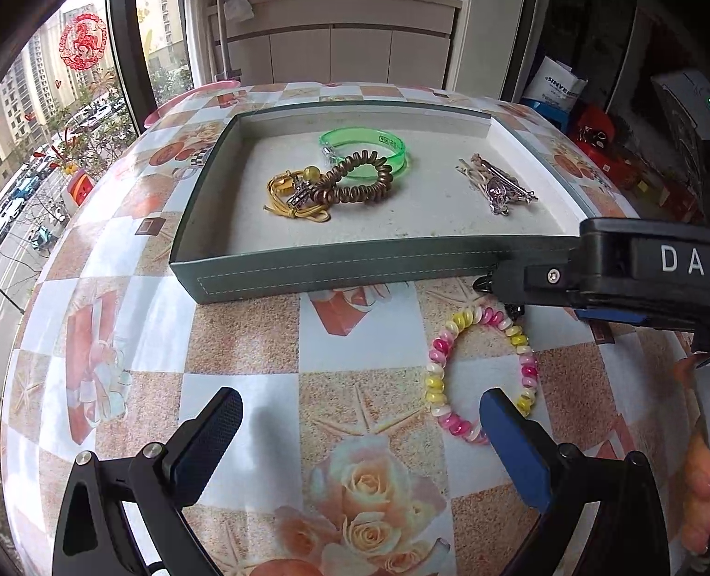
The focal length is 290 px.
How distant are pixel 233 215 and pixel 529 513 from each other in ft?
0.847

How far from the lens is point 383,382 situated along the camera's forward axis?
0.418 ft

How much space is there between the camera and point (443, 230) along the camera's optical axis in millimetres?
182

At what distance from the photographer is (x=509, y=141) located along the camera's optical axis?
0.251 m

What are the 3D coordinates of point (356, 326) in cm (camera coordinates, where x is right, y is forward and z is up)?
(0.1, 14.4, -1.9)

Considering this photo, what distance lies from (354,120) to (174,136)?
23.0 cm

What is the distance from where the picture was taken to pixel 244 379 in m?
0.125

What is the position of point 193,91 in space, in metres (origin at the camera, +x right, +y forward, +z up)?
(-0.680, 0.846, 0.847)

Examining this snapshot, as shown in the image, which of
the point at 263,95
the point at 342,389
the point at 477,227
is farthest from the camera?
the point at 263,95

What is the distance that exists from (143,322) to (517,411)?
197 mm

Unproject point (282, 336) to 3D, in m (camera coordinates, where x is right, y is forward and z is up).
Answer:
(-0.037, 0.139, -0.024)

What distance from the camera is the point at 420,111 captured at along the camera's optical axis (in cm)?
26.4

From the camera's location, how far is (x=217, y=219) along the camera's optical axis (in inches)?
7.14

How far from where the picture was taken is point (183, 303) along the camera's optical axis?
14.8 centimetres

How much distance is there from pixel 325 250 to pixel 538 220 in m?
0.188

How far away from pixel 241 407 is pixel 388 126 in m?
0.295

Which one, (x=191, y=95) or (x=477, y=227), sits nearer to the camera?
(x=477, y=227)

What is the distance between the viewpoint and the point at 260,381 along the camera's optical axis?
125mm

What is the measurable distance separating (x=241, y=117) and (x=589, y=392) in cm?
37.1

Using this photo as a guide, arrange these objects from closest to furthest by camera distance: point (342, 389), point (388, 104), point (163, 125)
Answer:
point (342, 389), point (388, 104), point (163, 125)

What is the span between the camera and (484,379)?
12.8cm

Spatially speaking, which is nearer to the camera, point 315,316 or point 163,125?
point 315,316

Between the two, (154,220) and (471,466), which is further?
(154,220)
